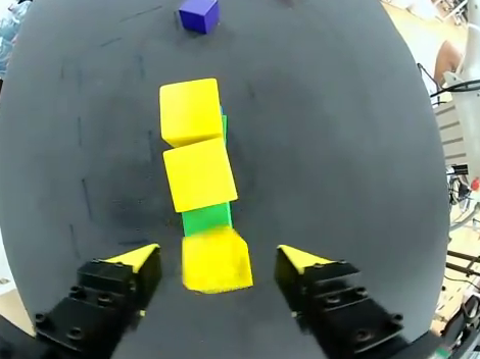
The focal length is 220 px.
the purple cube at x=199, y=10 range from camera: 17cm.
the yellow cube at x=190, y=107 span across: 3cm.
distant one of the yellow cube at x=190, y=107, the green cube at x=212, y=216: The green cube.
